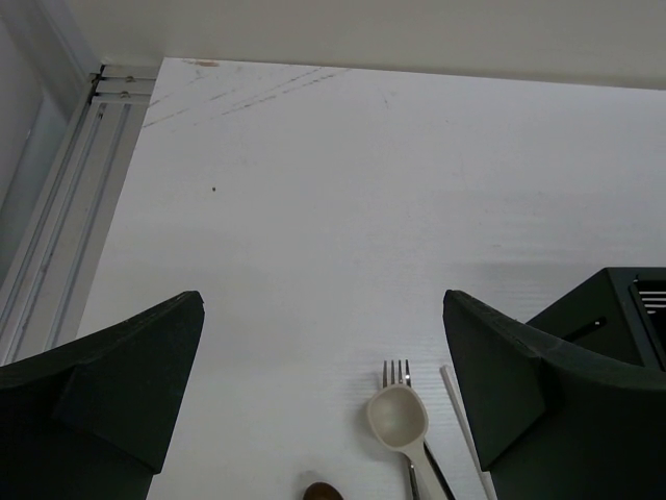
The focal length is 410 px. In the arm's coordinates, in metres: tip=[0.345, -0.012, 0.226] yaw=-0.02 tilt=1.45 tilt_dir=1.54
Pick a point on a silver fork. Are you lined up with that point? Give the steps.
Silver fork: pixel (408, 377)
Going straight down, the gripper lands at: (309, 414)
Gap right in the picture ≈ 0.084 m
Gap up in the picture ≈ 0.030 m
Picture right, in the arm's axes = (cos(yaw), sin(yaw)) = (cos(-0.02), sin(-0.02)) = (1.000, -0.020)
Picture up, in the arm's axes = (-sin(yaw), cos(yaw)) = (0.020, 1.000)
Move = gap right × picture right + gap up × picture up = 0.084 × (1.000, -0.020) + 0.030 × (0.020, 1.000) = (0.085, 0.028) m
Goal = tip + move = (0.345, -0.012) + (0.085, 0.028) = (0.430, 0.016) m
Distance to move = √(0.085² + 0.028²) = 0.089 m
Lined up (within 0.02 m)? 0.089 ≥ 0.02, so no
